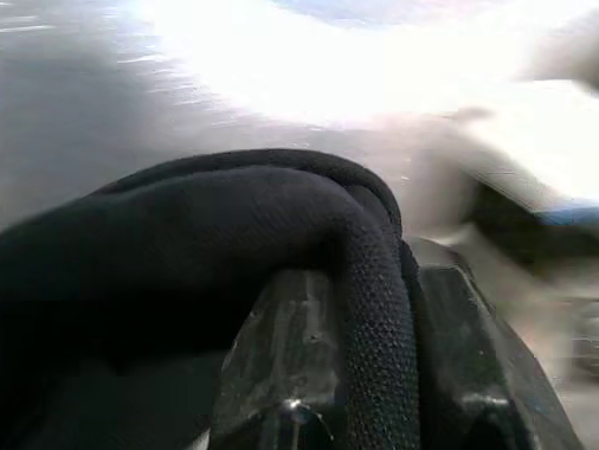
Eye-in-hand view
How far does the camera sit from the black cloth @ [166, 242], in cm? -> approximately 8cm
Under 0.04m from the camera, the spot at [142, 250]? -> no
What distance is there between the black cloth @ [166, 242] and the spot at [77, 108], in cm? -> approximately 13cm
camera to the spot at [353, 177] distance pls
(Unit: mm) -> approximately 95mm
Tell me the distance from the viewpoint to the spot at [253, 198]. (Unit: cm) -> approximately 8cm
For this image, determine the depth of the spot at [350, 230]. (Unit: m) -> approximately 0.08m
